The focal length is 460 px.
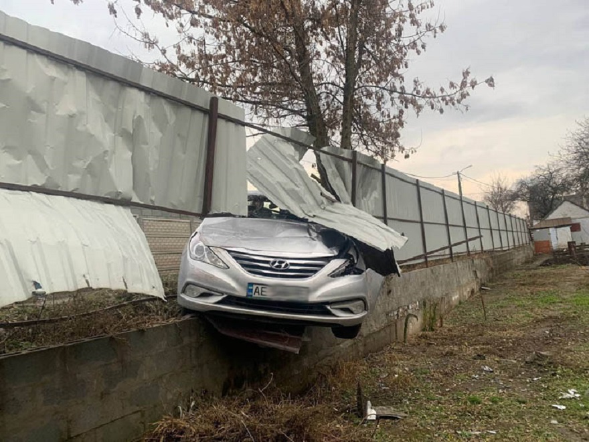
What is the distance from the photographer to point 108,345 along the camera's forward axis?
3.12 meters

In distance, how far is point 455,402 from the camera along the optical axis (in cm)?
445

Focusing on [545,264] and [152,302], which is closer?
[152,302]

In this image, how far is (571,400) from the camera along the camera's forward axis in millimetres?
4289

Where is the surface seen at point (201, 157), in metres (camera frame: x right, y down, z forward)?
(-0.95, -0.64, 4.66)

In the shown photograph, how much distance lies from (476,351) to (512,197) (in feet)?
217

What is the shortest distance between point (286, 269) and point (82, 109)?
6.81 feet

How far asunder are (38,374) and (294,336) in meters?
2.07

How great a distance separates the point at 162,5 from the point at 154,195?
25.2ft

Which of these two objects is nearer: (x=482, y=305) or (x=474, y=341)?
(x=474, y=341)

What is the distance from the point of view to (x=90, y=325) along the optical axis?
325cm

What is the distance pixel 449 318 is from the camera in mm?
9938

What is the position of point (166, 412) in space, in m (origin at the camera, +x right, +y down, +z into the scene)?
(-0.96, 1.45, 3.46)

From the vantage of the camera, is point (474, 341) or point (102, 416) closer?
point (102, 416)

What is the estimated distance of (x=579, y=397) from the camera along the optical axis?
4324mm

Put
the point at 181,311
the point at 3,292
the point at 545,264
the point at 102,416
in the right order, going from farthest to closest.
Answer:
the point at 545,264, the point at 181,311, the point at 102,416, the point at 3,292

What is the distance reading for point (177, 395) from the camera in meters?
3.59

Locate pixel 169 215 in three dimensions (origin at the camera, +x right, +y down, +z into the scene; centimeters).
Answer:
(-135, -6, 496)

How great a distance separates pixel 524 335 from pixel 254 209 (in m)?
4.91

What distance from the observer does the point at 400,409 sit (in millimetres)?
4340

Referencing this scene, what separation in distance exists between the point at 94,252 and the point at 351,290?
7.28 ft

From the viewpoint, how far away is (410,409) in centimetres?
433

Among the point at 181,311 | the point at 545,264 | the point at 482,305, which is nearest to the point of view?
the point at 181,311
